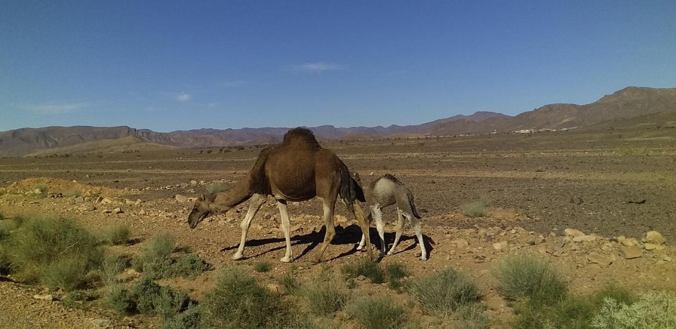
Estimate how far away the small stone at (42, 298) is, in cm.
634.8
